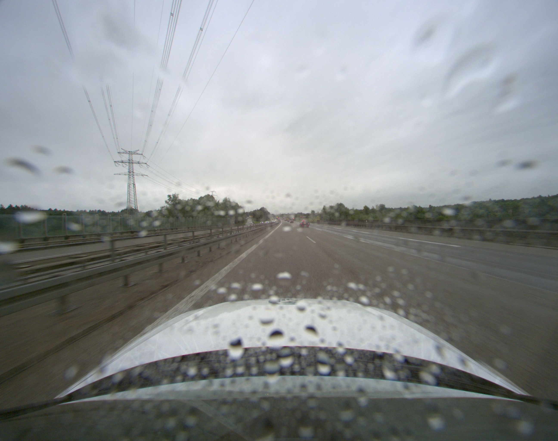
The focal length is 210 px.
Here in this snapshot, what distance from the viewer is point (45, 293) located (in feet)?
9.59

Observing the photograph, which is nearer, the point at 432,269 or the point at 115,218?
the point at 432,269

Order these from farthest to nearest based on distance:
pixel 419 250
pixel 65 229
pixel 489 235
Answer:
pixel 65 229
pixel 489 235
pixel 419 250

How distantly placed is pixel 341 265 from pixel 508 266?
205 inches

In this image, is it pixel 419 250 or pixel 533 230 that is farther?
pixel 533 230

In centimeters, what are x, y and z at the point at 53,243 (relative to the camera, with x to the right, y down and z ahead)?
(-2355, 243, 2148)

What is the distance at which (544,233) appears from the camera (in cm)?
1159

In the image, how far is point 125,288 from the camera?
4.63 meters

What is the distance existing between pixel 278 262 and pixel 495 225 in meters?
17.6

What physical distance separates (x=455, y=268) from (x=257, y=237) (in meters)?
15.6

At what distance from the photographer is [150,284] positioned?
16.5 ft

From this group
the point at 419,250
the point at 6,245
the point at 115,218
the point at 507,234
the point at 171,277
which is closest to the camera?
the point at 171,277

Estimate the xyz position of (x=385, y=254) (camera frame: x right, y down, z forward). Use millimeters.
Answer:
(4578, 1555, 9370)

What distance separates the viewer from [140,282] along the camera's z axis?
16.9 ft

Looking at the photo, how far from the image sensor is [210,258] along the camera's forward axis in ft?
28.3

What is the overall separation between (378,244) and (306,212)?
3042 cm

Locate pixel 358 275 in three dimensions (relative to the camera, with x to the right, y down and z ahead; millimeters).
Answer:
(2089, 1545, 5759)

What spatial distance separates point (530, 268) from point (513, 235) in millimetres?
11426

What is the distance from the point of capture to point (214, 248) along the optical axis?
11561mm

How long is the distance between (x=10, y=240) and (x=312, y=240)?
27.2 metres

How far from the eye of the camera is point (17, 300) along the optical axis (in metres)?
2.60

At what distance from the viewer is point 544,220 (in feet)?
41.1
